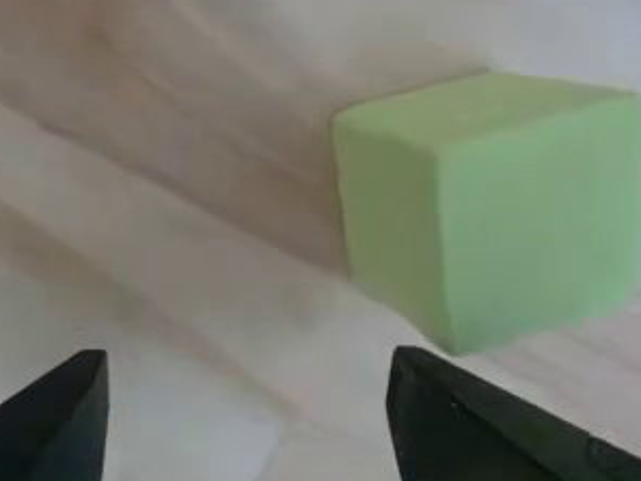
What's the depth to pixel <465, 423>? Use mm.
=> 85
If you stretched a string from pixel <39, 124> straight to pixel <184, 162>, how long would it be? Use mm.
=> 22
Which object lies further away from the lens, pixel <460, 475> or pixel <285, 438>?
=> pixel <285, 438>
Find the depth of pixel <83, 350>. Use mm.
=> 99
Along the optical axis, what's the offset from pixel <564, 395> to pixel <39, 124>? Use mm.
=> -55
